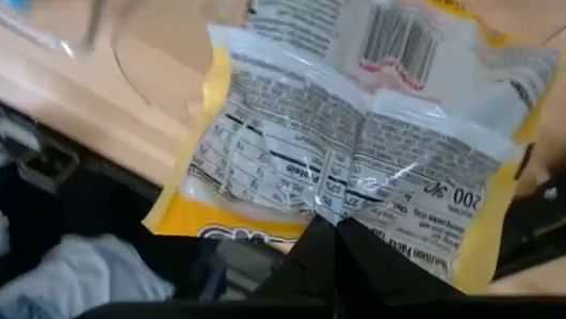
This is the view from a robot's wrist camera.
Input: How far does pixel (321, 232) lie from the point of view of this shot? In metres, please. Number only.
Output: 0.086
Input: Compute the depth of pixel (370, 269) in camera coordinates. In metres, please. Number only.
Output: 0.066
Input: Give the 3D distance separating pixel (280, 44) and pixel (189, 26). In metres, please. Number only.
Output: 0.210
